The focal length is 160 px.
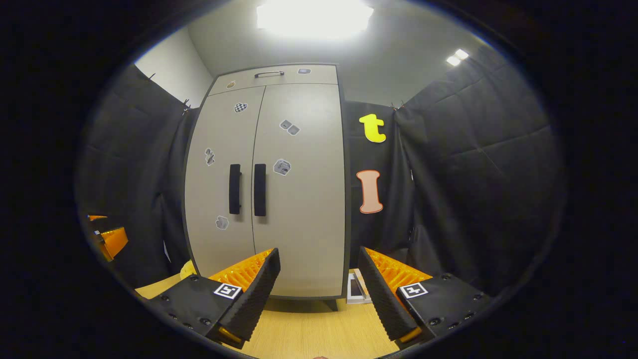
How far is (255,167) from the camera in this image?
1.280 feet

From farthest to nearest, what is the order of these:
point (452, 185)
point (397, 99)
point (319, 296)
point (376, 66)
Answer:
1. point (397, 99)
2. point (376, 66)
3. point (452, 185)
4. point (319, 296)

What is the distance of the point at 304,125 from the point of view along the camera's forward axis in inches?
16.53

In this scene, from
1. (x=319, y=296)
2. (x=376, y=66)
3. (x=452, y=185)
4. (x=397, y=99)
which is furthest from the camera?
(x=397, y=99)

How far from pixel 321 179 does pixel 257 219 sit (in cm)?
20.8

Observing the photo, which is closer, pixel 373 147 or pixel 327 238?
pixel 327 238

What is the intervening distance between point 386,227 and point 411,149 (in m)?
0.543

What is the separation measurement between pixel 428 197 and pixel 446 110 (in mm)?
501

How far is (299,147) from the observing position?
0.411 meters

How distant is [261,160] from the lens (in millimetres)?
406

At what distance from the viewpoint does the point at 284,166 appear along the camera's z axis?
40.5cm

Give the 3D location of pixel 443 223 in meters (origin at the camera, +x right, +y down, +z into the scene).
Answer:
(0.588, 0.217, 0.571)

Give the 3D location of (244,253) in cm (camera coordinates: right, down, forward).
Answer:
(-21.4, 22.8, 38.2)

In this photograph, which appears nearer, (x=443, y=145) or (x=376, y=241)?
(x=443, y=145)

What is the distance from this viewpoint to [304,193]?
400mm

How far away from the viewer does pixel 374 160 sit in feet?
3.030

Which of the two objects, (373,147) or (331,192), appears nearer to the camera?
(331,192)

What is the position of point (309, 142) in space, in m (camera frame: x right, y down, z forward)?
(-0.027, -0.122, 0.413)

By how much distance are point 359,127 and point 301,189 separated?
0.766 metres

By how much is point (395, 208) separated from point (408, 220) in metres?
0.119

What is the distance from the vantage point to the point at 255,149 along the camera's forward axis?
410mm

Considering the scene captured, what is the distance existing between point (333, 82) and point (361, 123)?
56.6cm

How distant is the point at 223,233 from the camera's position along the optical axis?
0.385 meters
